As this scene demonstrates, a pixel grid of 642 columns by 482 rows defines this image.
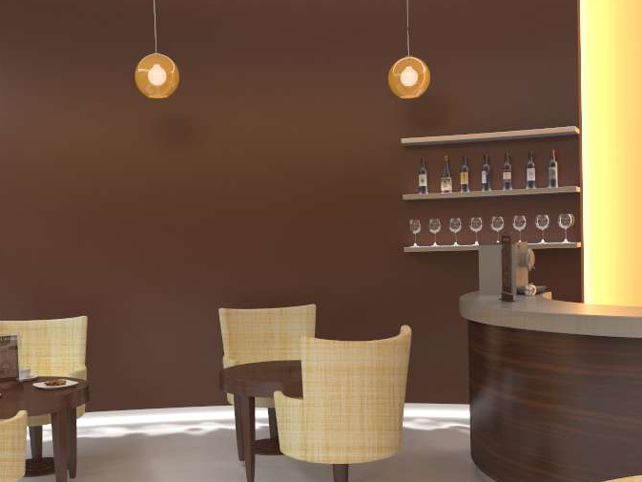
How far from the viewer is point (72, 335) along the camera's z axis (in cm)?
591

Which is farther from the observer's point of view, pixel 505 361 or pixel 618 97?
pixel 618 97

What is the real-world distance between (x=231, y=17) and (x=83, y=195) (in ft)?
6.35

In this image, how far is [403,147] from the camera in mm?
7099

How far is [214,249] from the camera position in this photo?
23.4ft

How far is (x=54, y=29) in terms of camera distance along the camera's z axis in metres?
6.93

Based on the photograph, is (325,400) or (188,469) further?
(188,469)

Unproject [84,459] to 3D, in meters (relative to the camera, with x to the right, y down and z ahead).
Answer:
(-1.67, 1.55, 5.83)

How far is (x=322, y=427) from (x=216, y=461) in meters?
1.67

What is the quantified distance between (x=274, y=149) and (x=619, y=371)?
12.4ft

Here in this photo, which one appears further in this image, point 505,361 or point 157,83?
point 157,83

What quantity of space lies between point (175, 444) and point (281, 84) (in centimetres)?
308

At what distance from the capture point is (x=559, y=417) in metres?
4.41

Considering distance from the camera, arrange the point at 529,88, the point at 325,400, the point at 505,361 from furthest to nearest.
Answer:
the point at 529,88
the point at 505,361
the point at 325,400

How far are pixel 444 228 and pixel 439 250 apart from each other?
0.31 m

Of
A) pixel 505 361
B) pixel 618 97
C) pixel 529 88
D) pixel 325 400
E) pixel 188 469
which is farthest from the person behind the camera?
pixel 618 97

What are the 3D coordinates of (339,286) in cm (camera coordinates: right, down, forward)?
(15, 39, 716)

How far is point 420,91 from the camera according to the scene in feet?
20.0

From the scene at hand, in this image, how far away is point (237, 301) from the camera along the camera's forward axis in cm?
716

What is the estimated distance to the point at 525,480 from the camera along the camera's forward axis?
4.62 meters

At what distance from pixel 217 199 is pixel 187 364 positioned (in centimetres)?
143

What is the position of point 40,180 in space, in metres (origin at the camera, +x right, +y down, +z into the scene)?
(-2.33, -0.50, 6.90)

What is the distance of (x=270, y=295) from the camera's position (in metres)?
7.17
